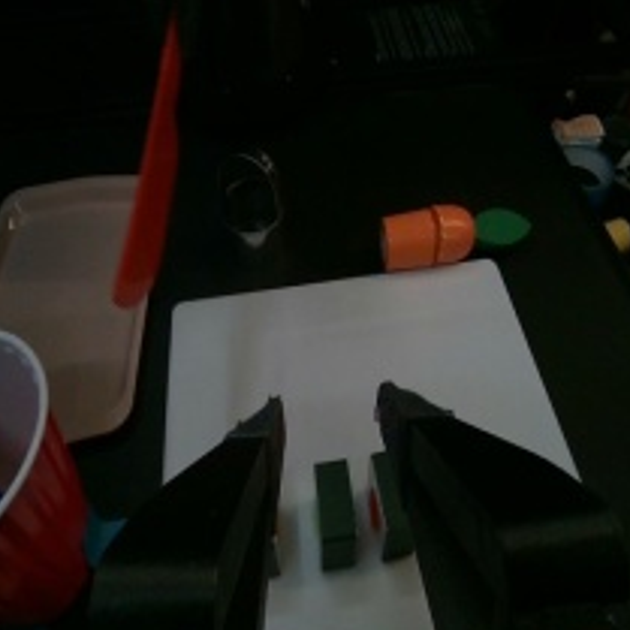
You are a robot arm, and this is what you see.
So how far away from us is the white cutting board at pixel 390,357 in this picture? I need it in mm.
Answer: 337
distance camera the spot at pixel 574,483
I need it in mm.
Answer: 81
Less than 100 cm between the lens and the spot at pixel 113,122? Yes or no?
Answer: yes
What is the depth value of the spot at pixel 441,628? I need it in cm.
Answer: 10.2
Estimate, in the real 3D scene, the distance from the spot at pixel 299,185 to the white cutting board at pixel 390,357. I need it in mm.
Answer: 167
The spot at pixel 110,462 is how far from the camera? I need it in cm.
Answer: 30.6
